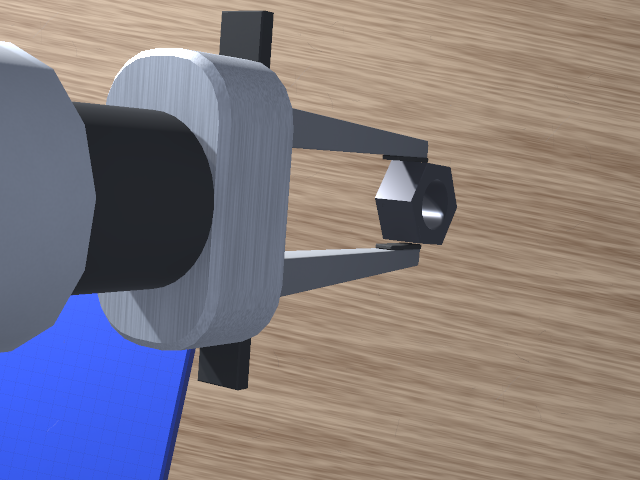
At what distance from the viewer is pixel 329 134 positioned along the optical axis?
39.1 cm

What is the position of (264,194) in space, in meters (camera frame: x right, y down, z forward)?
(-0.017, -0.014, 0.337)

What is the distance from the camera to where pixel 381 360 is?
1359 millimetres

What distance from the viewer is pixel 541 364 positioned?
1357 mm

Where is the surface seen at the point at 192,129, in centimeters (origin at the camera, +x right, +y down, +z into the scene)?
(-3.7, -3.2, 32.7)

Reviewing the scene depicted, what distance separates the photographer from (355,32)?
139.2cm

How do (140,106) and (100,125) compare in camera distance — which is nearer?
(100,125)

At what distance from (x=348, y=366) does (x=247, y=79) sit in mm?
1046

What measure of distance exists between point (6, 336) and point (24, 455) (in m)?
0.440

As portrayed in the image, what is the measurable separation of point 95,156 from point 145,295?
6.6 cm

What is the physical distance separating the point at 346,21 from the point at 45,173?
1.170 meters

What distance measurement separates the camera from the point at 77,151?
26.4 centimetres

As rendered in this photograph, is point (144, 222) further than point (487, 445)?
No

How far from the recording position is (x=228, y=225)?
0.325m

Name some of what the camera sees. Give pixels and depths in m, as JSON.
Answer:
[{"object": "nut", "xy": [408, 200], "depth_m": 0.440}]

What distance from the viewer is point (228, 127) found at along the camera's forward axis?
32.2cm

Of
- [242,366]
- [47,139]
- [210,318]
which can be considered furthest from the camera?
[242,366]

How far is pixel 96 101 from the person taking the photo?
1.387 meters
